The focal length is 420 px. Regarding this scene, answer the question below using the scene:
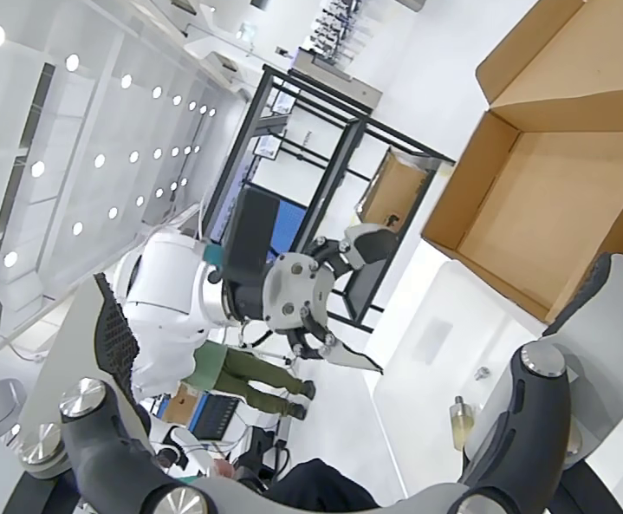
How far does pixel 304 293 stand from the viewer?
0.369m

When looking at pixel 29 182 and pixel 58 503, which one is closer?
pixel 58 503

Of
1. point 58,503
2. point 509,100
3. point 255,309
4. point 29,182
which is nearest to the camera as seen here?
point 58,503

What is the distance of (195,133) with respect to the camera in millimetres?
6088

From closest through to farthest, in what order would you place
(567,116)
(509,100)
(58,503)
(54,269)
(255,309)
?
(58,503)
(255,309)
(567,116)
(509,100)
(54,269)

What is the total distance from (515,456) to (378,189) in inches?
57.41

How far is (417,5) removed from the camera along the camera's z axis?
4150mm

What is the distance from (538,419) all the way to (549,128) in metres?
0.536

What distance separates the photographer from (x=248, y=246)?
0.992ft

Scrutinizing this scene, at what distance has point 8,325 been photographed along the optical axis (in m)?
4.816

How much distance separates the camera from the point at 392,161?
1478mm

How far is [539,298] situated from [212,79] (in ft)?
20.938

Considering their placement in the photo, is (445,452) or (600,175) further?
(445,452)

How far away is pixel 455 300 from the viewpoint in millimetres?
474

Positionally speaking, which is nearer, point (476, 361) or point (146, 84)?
point (476, 361)

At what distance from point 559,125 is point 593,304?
0.493 m

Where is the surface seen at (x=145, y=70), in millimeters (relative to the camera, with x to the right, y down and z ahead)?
(-2211, -2414, 5397)

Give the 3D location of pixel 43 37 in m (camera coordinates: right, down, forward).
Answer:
(-2.566, -2.076, 3.930)

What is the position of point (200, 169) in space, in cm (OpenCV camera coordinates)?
(-169.5, -128.4, 616.8)

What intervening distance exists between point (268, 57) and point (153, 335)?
573.7 centimetres

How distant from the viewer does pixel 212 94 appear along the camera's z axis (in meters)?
6.015

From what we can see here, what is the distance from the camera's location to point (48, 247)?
5004 millimetres

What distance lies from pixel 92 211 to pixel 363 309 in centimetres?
519.0
